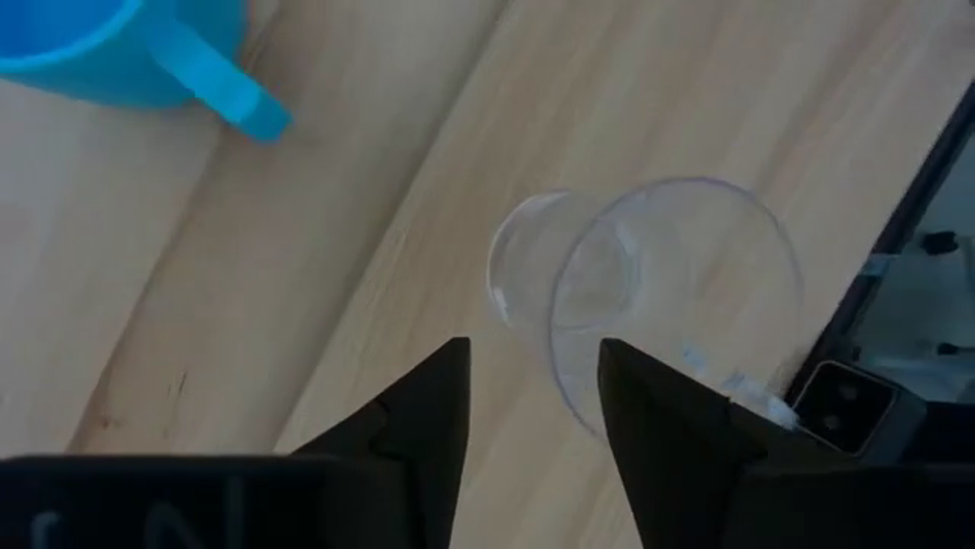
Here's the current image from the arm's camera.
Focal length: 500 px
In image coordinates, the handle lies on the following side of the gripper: left.
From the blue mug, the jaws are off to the right as seen in the photo.
